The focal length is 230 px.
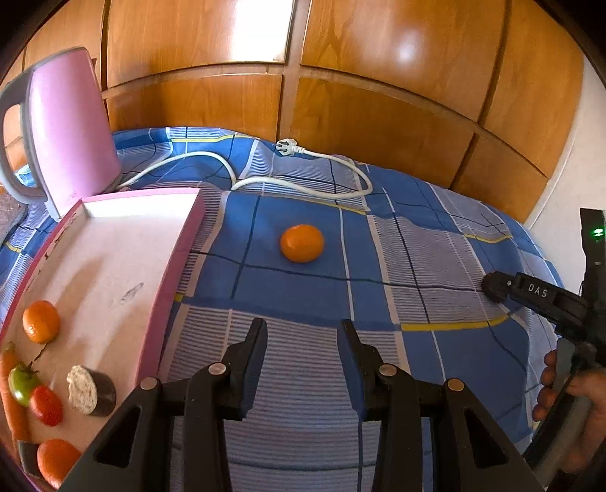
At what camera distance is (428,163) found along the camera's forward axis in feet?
1.297

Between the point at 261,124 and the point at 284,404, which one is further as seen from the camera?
the point at 261,124

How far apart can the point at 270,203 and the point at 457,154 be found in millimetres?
418

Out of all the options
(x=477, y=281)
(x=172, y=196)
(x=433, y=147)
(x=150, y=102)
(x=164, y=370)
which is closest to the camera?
(x=164, y=370)

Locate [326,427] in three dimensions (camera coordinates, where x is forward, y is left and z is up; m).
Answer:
(0.119, -0.016, -0.103)

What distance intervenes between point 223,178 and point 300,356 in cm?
25.5

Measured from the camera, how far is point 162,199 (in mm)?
204

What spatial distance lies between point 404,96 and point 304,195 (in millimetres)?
279

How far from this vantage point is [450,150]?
36.6 centimetres

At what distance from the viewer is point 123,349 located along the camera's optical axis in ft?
0.399

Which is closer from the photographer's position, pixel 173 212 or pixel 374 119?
pixel 173 212

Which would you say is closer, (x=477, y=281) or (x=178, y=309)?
(x=178, y=309)

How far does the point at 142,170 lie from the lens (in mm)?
290

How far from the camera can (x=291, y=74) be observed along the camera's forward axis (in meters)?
0.288

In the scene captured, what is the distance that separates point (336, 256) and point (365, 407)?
17.1cm

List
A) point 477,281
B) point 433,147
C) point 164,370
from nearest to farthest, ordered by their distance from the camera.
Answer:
point 164,370
point 477,281
point 433,147

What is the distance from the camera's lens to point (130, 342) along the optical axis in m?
0.127

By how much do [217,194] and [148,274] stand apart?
0.382 ft

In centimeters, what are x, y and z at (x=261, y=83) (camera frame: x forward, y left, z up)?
(29.5, 6.5, 29.8)

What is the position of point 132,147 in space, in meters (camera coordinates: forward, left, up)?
(0.324, 0.328, 0.225)

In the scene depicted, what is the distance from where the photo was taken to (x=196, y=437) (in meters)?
0.044

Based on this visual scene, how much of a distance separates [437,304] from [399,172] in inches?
11.04

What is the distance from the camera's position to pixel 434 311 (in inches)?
7.70
